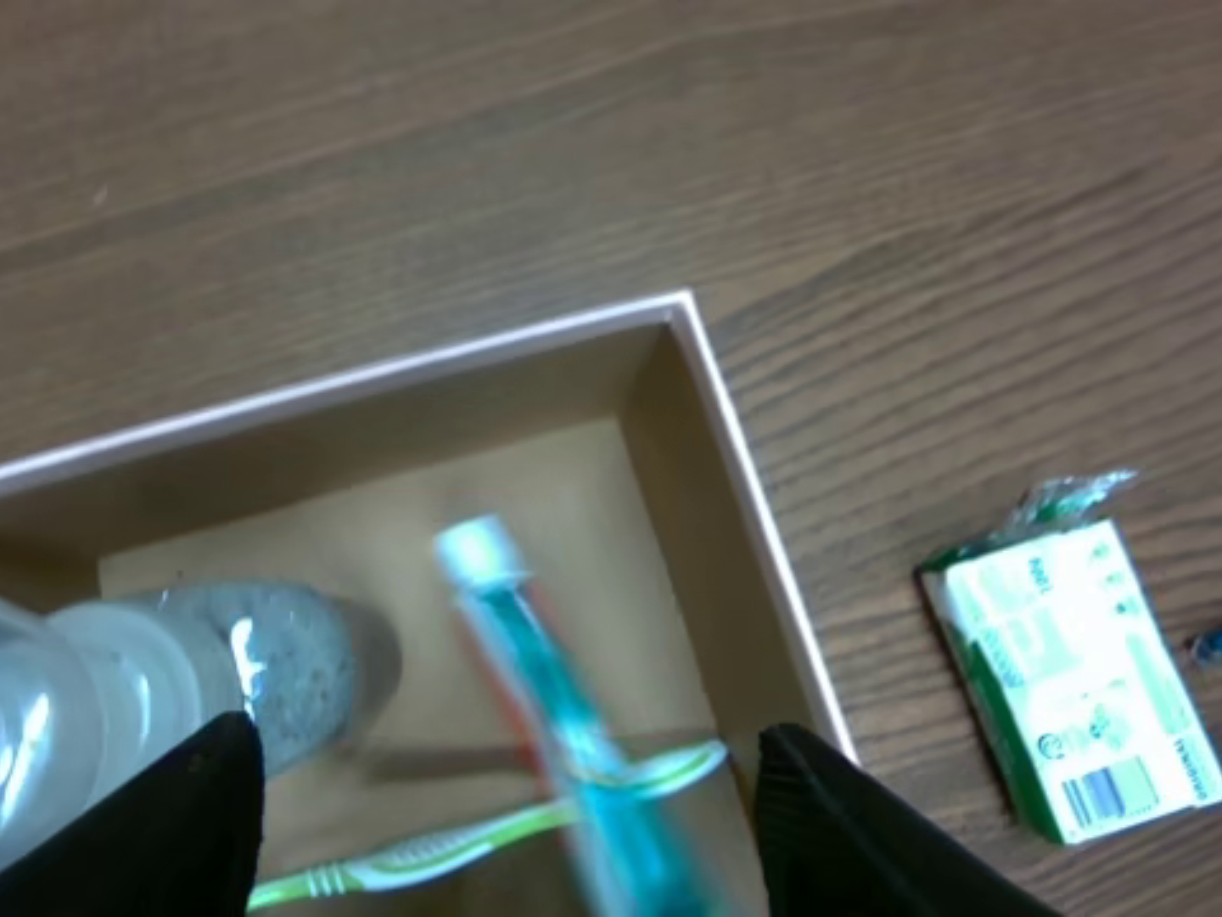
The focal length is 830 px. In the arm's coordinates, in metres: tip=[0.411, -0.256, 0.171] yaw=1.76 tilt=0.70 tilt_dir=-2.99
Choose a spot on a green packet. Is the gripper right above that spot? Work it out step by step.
Green packet: pixel (1106, 755)
Where the gripper would land: (492, 697)
Offset right in the image ≈ 0.182 m
Offset up in the image ≈ -0.014 m
Image right, in the arm's axes = (cos(yaw), sin(yaw)) = (cos(1.76), sin(1.76)) = (-0.188, 0.982)
Image up, in the arm's axes = (-sin(yaw), cos(yaw)) = (-0.982, -0.188)
Move = offset right * image right + offset up * image up = 0.182 * (-0.188, 0.982) + (-0.014) * (-0.982, -0.188) = (-0.020, 0.181) m
New position = tip + move = (0.411, -0.256) + (-0.020, 0.181) = (0.391, -0.075) m
Length of the move = sqrt((-0.020)^2 + 0.181^2) = 0.182 m
Lined up (within 0.02 m)? 0.182 >= 0.02, so no
